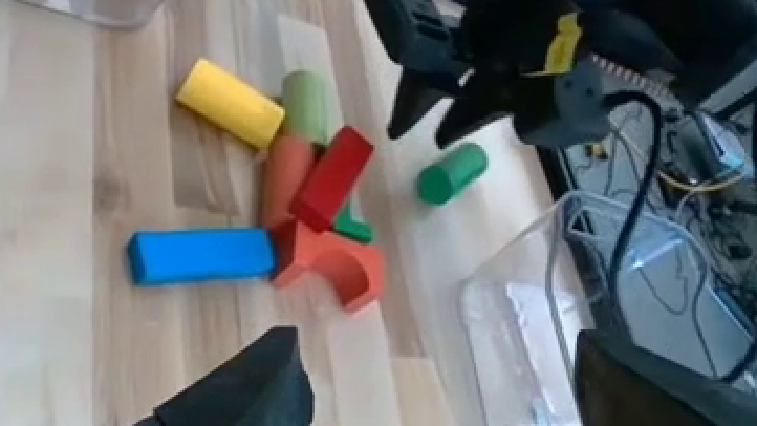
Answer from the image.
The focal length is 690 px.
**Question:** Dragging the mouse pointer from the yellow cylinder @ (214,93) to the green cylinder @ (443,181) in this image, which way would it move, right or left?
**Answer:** right

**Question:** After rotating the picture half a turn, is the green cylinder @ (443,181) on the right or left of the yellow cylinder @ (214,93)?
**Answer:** left

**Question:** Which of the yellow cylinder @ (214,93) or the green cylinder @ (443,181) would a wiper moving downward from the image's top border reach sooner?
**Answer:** the yellow cylinder

